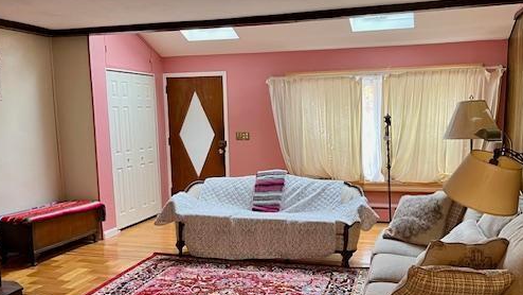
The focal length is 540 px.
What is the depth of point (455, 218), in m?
4.191
